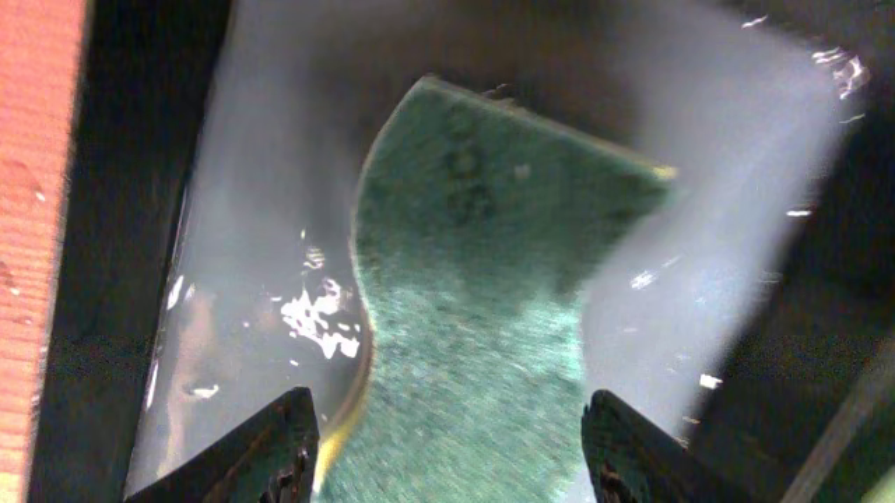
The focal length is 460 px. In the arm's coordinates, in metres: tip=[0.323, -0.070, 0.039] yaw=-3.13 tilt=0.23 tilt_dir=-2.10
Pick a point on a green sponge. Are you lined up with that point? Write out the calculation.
Green sponge: pixel (476, 308)
Where the gripper would land: (438, 353)
Gap right in the picture ≈ 0.009 m
Gap up in the picture ≈ 0.013 m
Picture right, in the arm's axes = (cos(yaw), sin(yaw)) = (cos(-3.13), sin(-3.13)) = (-1.000, -0.012)
Picture up, in the arm's axes = (-sin(yaw), cos(yaw)) = (0.012, -1.000)
Move = gap right · picture right + gap up · picture up = 0.009 · (-1.000, -0.012) + 0.013 · (0.012, -1.000) = (-0.009, -0.013) m
Goal = tip + move = (0.323, -0.070) + (-0.009, -0.013) = (0.314, -0.083) m
Distance to move = √((-0.009)² + (-0.013)²) = 0.016 m
Lined up (within 0.02 m)? 0.016 < 0.02, so yes
